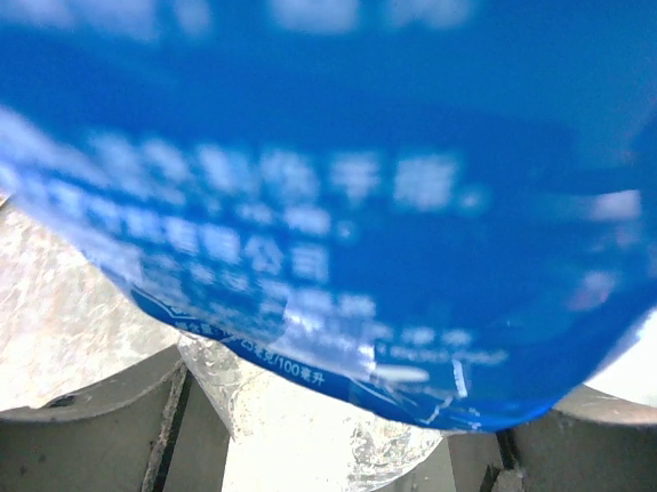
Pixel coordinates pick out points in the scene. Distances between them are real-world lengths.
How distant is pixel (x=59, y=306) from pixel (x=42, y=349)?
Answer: Around 0.046m, point to point.
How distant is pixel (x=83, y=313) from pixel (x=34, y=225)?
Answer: Around 0.124m, point to point.
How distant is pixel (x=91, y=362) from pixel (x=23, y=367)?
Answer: Around 0.060m, point to point.
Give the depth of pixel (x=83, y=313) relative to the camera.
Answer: The camera is 0.469m from pixel (x=83, y=313).
